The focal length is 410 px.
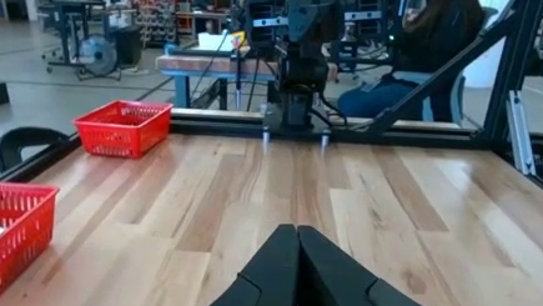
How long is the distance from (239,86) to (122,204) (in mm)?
1233

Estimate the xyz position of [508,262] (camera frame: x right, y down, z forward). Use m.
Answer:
(0.241, 0.112, 0.405)

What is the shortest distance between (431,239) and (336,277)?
1.349 ft

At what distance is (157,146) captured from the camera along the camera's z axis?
2.260ft

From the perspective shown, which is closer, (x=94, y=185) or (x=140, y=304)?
(x=140, y=304)

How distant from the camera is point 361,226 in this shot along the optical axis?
46.5cm

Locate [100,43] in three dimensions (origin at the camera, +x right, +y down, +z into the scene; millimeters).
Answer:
(-1766, -1129, 4208)

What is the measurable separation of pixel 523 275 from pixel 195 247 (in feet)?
1.067

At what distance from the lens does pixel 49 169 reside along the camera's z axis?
578mm

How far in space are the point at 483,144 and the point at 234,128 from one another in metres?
0.455

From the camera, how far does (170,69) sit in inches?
63.37

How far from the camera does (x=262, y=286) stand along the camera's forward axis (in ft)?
0.228

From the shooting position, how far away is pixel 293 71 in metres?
0.697

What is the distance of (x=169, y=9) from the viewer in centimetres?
416.5

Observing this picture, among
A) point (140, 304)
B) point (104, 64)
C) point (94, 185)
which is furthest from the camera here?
point (104, 64)

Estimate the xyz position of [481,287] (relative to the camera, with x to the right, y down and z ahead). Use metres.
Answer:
(0.193, 0.124, 0.366)

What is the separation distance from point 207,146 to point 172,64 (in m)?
1.015

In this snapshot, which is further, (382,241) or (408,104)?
(408,104)

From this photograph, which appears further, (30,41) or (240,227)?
(30,41)

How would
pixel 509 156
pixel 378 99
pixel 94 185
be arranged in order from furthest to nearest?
pixel 378 99
pixel 509 156
pixel 94 185

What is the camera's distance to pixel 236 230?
1.460 ft

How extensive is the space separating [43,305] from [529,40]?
779mm

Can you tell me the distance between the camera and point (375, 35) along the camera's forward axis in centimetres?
55.6
